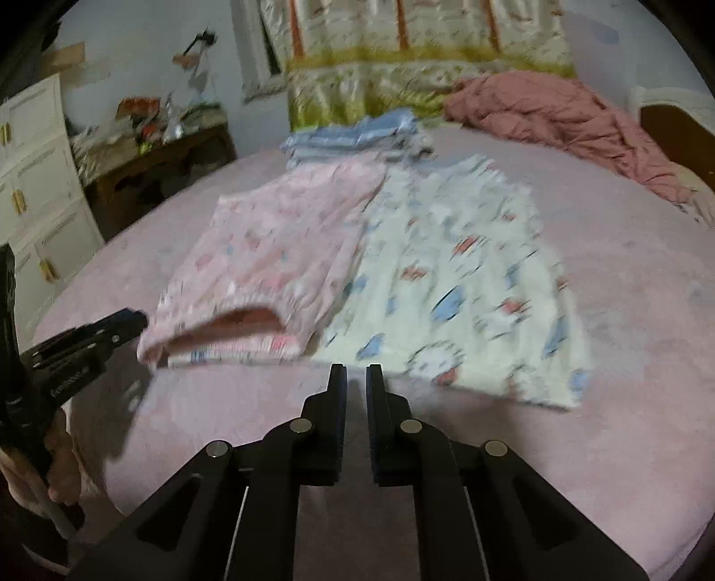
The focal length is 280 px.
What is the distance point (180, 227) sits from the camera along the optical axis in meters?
0.403

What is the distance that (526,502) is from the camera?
0.046 m

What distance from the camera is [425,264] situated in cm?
19.7

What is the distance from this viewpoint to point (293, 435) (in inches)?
2.84

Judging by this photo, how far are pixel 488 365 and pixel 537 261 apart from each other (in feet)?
0.344

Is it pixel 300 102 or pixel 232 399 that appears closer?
pixel 232 399

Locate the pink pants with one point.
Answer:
[277, 250]

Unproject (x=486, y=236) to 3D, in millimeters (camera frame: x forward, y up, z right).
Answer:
(216, 57, 112)

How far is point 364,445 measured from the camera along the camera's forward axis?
11.6cm

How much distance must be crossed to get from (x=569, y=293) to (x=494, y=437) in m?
0.104

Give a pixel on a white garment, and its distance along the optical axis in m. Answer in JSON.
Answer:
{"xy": [456, 277], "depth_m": 0.183}

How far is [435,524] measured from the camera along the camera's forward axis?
4.2 centimetres

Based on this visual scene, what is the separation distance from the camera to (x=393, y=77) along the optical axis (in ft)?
3.100

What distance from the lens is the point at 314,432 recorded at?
76 millimetres

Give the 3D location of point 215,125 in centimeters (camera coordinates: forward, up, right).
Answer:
(117.0, 99.7, -80.4)

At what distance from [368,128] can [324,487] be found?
0.589 meters

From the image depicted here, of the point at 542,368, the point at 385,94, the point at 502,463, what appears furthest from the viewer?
the point at 385,94

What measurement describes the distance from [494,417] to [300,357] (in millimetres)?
114

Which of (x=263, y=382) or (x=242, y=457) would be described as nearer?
(x=242, y=457)
